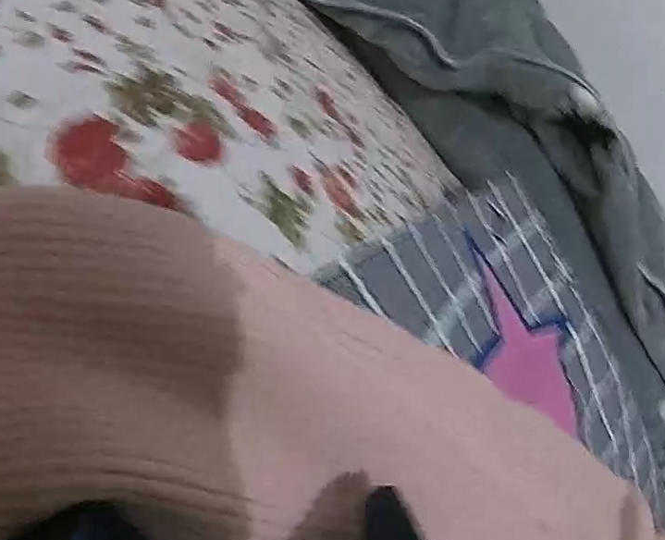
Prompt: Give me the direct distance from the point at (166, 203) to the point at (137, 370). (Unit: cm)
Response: 5 centimetres

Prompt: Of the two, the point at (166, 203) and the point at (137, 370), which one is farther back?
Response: the point at (166, 203)

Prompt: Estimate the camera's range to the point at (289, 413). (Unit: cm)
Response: 11 centimetres

